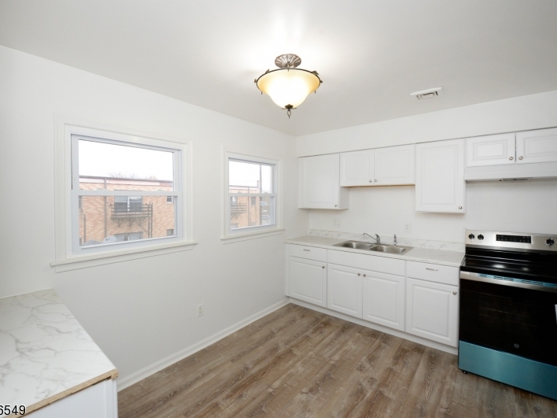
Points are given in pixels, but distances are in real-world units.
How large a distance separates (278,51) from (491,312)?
2.61 metres

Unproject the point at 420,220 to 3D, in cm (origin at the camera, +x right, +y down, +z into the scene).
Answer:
(173, 14, 326)

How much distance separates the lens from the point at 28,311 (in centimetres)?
156

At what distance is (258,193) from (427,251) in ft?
6.95

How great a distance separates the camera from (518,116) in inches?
93.8

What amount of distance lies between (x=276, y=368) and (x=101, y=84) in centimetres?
273

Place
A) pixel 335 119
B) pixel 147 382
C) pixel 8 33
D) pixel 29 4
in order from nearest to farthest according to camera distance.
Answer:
1. pixel 29 4
2. pixel 8 33
3. pixel 147 382
4. pixel 335 119

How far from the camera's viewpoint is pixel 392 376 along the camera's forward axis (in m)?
2.31

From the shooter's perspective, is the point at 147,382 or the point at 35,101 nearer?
the point at 35,101

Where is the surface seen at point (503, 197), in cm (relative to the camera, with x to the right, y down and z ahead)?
(230, -11, 272)

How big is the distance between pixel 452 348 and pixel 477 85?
2.40m

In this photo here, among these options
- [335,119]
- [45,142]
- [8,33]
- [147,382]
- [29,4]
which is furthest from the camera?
[335,119]

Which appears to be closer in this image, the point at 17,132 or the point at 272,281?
the point at 17,132

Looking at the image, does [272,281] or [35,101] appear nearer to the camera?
[35,101]

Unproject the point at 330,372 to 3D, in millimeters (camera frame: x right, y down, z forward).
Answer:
(457, 1440, 2386)

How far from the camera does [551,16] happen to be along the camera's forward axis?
134 cm

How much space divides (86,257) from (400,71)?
2.64 metres

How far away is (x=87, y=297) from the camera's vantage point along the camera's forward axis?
2.06m

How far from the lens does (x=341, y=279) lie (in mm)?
3323

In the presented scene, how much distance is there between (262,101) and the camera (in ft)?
8.49

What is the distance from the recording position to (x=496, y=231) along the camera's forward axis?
270cm

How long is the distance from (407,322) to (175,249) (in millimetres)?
2462

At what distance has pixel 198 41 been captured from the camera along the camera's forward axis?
163 centimetres
